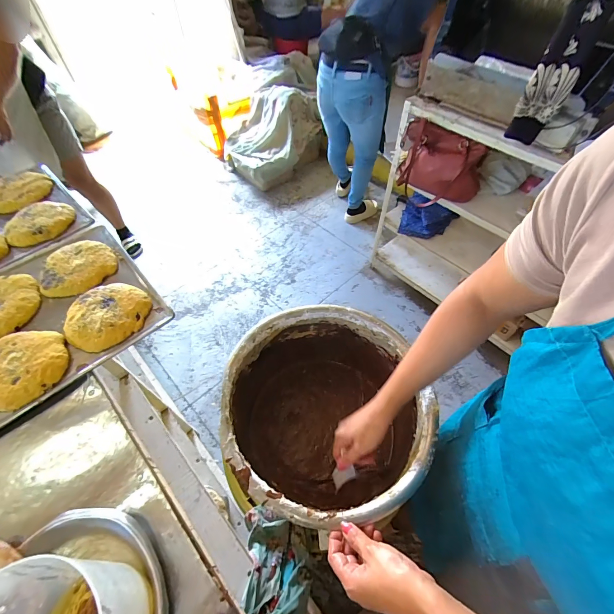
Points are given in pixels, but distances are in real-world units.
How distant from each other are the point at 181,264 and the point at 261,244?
19.51 inches

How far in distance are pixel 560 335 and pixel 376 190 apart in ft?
7.259

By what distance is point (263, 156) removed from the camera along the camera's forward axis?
2.136 m

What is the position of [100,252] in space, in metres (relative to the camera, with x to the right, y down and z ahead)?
(-0.408, -0.108, 0.614)

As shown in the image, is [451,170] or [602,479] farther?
[451,170]

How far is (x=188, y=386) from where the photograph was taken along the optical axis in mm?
1383

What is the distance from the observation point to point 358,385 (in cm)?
72.7

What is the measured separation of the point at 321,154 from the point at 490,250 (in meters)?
1.608

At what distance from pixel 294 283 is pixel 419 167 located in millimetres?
860

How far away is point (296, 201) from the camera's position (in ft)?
7.137

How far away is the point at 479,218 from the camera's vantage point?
1153mm

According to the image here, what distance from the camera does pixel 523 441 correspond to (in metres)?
0.219

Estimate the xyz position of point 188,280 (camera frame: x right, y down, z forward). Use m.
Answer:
(-0.677, -0.153, 1.776)

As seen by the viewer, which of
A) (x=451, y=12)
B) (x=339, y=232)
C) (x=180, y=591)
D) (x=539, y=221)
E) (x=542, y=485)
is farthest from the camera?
(x=339, y=232)

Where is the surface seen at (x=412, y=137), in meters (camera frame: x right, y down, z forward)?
(0.368, -0.591, 1.084)

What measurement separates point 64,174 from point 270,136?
1.348 metres

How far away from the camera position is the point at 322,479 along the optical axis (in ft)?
2.003

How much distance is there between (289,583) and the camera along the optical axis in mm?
548

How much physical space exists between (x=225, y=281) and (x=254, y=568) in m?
1.417

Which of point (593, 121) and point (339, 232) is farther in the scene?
point (339, 232)

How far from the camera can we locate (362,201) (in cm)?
198.7

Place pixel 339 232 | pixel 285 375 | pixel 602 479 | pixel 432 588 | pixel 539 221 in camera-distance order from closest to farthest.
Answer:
pixel 602 479 → pixel 539 221 → pixel 432 588 → pixel 285 375 → pixel 339 232

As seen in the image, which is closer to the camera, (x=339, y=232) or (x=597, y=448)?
(x=597, y=448)
